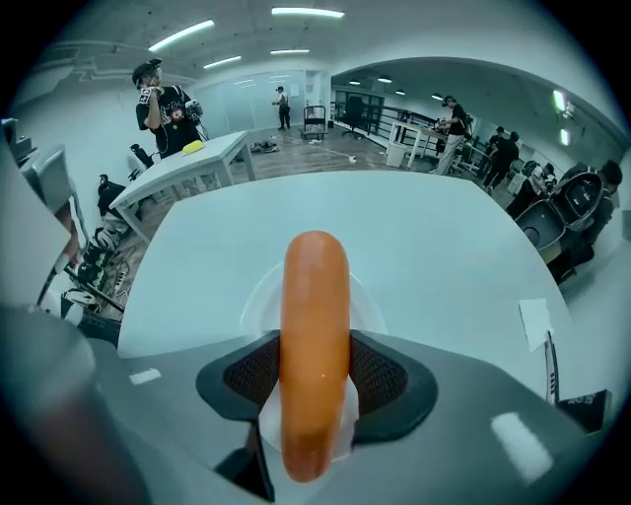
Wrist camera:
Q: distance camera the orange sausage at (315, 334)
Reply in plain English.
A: Somewhere near 3.2 in.
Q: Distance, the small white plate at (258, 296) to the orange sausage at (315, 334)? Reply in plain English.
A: About 3.9 in.
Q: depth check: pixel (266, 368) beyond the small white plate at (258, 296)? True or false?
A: false
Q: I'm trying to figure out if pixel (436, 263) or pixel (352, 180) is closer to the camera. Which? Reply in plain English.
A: Going with pixel (436, 263).
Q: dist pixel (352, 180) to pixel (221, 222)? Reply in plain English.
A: Roughly 10.9 in.
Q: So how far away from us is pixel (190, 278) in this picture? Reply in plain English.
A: Roughly 6.7 in.
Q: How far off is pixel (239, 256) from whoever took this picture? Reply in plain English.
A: It's 7.5 in away.
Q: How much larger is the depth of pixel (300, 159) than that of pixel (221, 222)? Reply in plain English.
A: 77.7 in.
